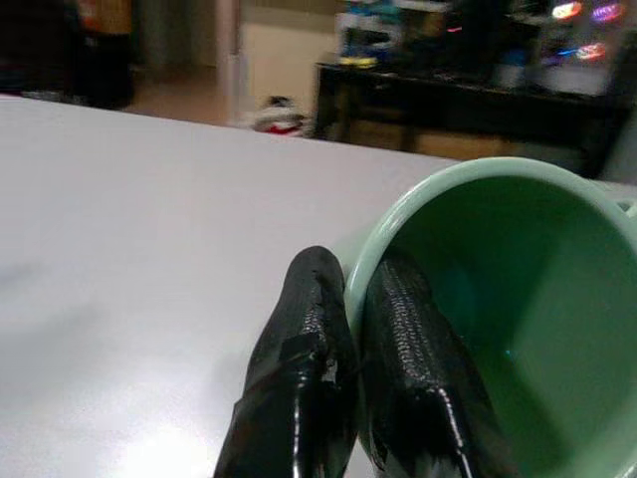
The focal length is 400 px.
The mug at pixel column 497, row 319 is at a depth of 0.138m.
The distance between the lens and the point at column 462, row 278 is 0.143m.
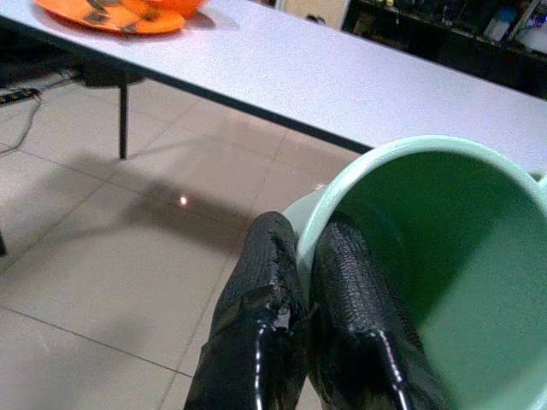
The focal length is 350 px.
The point at column 355, row 171 is at a depth of 0.079m.
The distance between the lens and the point at column 99, row 348 is 0.812m.
